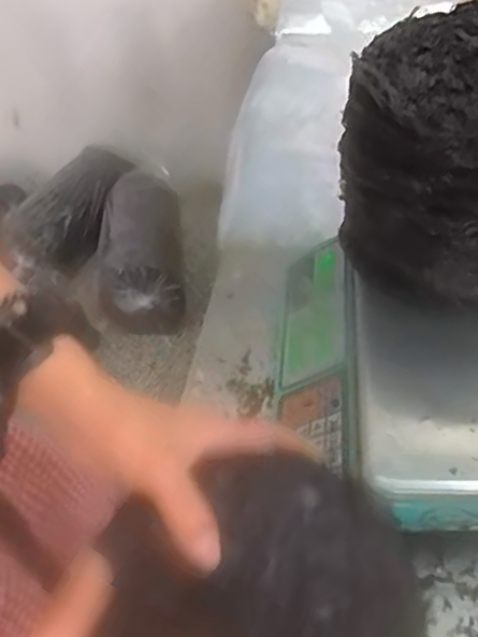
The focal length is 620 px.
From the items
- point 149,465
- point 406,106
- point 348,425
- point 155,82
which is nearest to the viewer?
point 149,465

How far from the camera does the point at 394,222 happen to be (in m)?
0.499

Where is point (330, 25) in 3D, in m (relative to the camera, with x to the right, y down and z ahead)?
(0.170, -0.536, 1.134)

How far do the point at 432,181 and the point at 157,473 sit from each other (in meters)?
0.290

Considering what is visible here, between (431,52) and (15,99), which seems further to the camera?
(15,99)

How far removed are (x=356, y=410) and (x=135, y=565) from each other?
0.793ft

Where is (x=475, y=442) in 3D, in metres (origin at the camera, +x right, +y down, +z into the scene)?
(0.177, 0.093, 0.450)

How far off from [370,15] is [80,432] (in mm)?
1049

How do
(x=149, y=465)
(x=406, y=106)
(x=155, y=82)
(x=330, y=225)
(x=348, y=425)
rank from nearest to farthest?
(x=149, y=465)
(x=406, y=106)
(x=348, y=425)
(x=330, y=225)
(x=155, y=82)

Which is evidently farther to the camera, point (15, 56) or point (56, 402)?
point (15, 56)

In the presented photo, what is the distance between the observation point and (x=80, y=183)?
1829 millimetres

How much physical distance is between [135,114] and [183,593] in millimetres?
1576

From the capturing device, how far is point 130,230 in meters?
1.689

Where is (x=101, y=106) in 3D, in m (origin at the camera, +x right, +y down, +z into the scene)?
(-0.374, -0.581, 1.747)

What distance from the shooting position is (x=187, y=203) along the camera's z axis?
5.868 ft

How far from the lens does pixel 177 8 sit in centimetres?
148.7

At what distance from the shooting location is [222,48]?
148.7 cm

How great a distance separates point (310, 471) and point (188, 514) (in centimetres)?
7.3

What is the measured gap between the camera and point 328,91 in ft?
3.340

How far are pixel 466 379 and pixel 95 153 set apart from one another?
5.016 feet

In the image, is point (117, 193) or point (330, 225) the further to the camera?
point (117, 193)

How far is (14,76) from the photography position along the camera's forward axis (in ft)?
5.703

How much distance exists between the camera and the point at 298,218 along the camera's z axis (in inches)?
32.12
